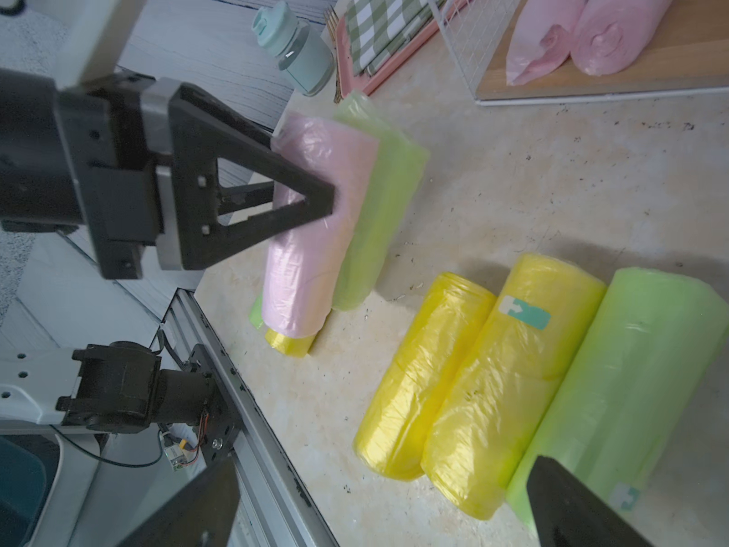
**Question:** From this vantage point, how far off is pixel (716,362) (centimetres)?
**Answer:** approx. 13.6 centimeters

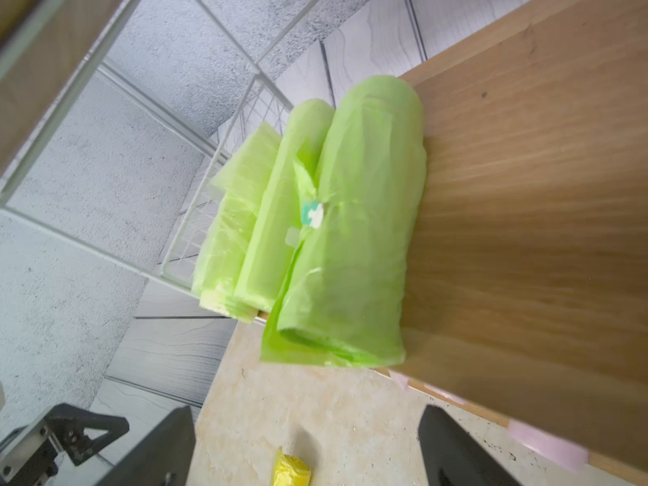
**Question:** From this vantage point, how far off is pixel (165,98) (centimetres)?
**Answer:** approx. 58.7 centimeters

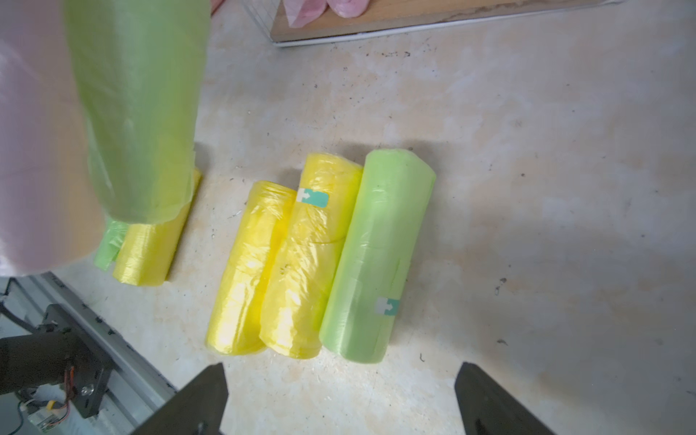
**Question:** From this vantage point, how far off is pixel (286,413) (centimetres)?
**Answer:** approx. 20.8 centimeters

